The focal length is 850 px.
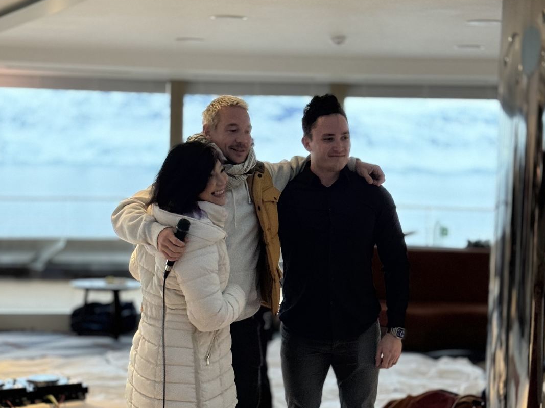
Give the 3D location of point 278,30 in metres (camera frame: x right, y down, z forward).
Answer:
(0.04, -1.11, 5.47)

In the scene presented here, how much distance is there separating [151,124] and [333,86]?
5.61ft

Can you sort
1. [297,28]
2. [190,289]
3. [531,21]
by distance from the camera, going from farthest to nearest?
[297,28] > [531,21] > [190,289]

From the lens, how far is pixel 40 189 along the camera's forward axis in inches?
318

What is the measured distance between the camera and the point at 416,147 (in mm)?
8029

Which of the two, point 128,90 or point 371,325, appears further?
point 128,90

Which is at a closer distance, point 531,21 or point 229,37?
point 531,21

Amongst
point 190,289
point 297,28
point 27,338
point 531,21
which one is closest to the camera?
point 190,289

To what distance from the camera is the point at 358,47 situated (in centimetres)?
628

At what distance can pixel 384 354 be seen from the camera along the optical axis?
295cm

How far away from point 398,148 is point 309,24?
311 cm

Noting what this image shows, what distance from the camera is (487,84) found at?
7645 millimetres

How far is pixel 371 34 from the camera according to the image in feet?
18.2

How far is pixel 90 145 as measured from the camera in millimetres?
8058

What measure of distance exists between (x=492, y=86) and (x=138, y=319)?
382cm

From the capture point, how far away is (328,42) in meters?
6.06

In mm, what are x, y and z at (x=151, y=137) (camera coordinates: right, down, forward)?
(-1124, -621, 7966)

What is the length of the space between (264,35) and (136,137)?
103 inches

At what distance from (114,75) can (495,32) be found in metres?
3.69

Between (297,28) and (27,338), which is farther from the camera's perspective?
(27,338)

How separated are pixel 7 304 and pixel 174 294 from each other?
232 inches

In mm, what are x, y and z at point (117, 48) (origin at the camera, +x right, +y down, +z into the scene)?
(-1226, -1232, 6768)

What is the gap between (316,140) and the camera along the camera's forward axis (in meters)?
2.95
